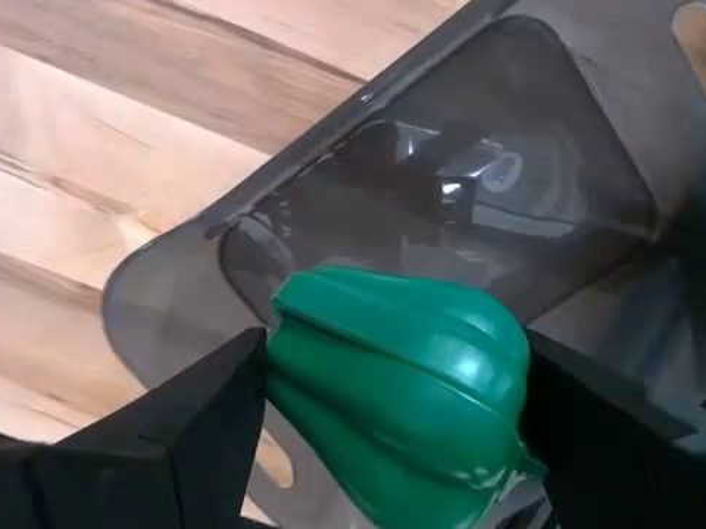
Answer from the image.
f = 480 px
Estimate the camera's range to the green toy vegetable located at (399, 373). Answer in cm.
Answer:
8.2
